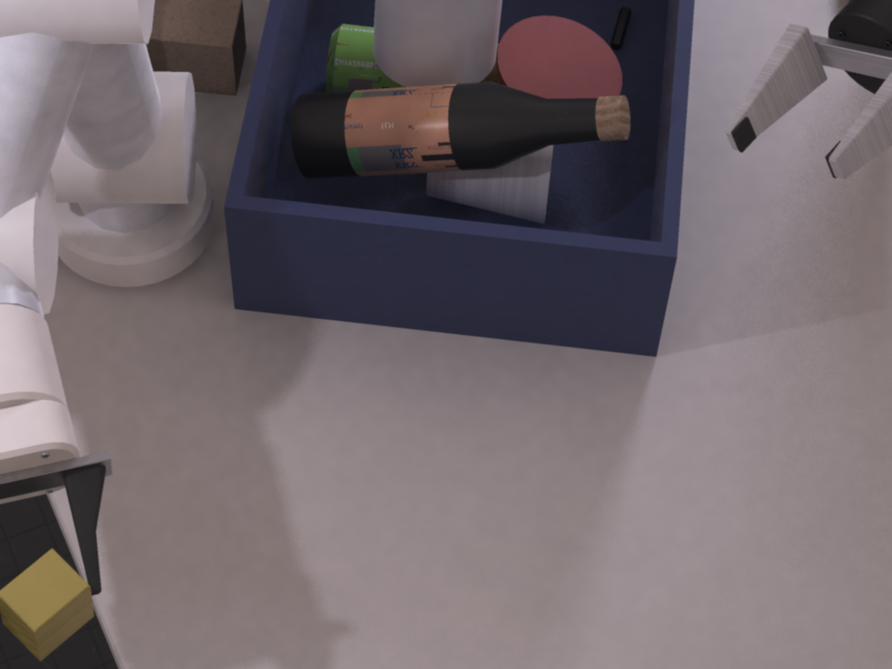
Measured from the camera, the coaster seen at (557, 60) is 1.49 m away.
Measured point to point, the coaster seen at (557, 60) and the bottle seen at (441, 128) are 0.14 m apart.
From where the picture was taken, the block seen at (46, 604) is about 1.10 m away.
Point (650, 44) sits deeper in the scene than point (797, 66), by 0.41 m.
